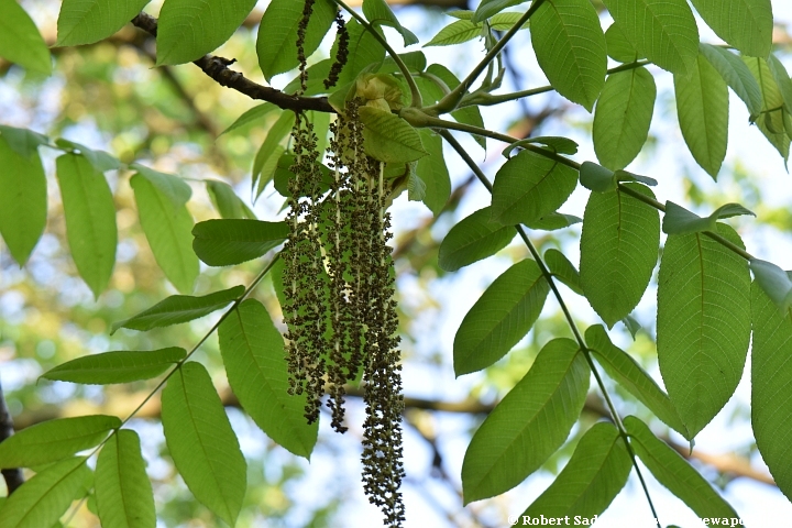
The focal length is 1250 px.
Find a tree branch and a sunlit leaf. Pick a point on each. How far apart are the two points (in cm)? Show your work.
Tree branch: at (240, 80), depth ~ 67.9 cm
Sunlit leaf: at (526, 422), depth ~ 69.9 cm
Gap in the image plane ~ 24.5 cm
Depth gap = 69.9 - 67.9 = 2.0 cm
Distance = sqrt(gap in the image plane**2 + depth gap**2) = sqrt(24.5**2 + 2.0**2) = 24.6 cm
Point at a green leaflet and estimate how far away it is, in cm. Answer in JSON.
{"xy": [703, 322], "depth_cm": 60.9}
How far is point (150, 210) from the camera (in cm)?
86.9
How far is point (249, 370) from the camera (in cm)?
69.1
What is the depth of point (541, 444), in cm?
69.7
